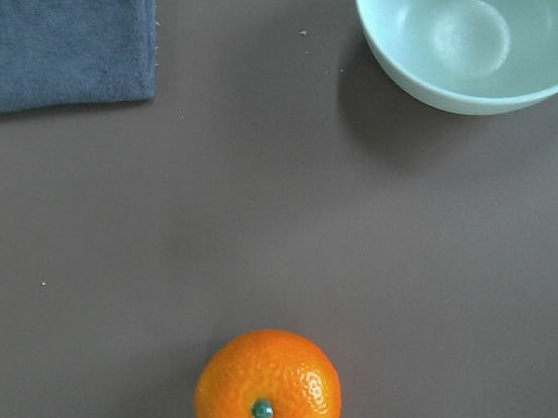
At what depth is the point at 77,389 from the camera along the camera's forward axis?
11.39 inches

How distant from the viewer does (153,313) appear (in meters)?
0.29

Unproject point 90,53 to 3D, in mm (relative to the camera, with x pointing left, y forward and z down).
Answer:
(118, 323, -97)

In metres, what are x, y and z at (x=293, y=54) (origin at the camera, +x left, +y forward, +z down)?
(-0.009, 0.317, -0.097)

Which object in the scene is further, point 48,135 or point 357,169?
point 48,135

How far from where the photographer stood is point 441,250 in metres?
0.28

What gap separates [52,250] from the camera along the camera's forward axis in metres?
0.31

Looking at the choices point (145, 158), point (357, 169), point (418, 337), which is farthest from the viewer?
point (145, 158)

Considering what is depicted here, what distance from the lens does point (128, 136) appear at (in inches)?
12.58

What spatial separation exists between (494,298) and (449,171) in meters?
0.08

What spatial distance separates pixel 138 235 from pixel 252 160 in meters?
0.08

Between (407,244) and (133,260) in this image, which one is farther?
(133,260)

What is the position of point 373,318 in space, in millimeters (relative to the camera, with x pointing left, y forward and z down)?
(-52, 275, 61)

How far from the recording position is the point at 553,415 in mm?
252

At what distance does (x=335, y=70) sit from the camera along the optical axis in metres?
0.31

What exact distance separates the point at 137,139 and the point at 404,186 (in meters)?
0.17

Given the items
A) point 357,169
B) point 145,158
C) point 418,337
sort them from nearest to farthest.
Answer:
point 418,337
point 357,169
point 145,158

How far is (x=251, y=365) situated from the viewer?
225 millimetres

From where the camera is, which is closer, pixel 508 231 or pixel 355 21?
pixel 508 231

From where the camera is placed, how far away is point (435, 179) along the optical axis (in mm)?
287

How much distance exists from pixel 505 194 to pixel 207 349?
19.1 cm

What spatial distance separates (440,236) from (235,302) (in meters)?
0.12

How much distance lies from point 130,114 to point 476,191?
21.6 cm
